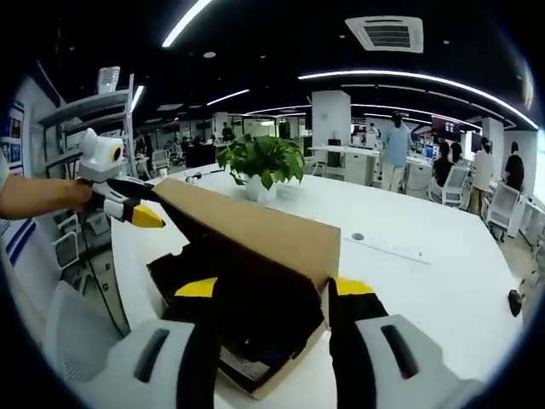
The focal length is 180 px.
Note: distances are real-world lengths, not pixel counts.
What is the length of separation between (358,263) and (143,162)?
18.746ft

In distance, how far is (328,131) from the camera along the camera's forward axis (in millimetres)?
5336

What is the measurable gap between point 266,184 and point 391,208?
0.55 meters

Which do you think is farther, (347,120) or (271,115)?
(271,115)

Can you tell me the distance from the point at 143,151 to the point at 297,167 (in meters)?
6.04

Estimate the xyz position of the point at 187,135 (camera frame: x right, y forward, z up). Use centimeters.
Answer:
(-313.7, 572.5, 241.9)

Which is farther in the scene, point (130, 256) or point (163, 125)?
point (163, 125)

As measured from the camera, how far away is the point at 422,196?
2.11m

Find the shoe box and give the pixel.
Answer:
[255, 357]

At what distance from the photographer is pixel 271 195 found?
79.5 centimetres

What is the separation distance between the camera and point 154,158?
14.138ft

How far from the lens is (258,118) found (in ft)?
18.62

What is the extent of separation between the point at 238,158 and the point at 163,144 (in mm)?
6353

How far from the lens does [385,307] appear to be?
0.832 ft

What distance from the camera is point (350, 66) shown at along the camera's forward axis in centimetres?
281.8

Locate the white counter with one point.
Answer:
(443,256)

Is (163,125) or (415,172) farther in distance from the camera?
(163,125)

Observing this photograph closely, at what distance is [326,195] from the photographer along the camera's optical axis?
32.82 inches

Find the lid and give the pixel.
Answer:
[255, 223]

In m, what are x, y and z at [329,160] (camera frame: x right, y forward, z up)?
(1.534, 4.699, 1.117)
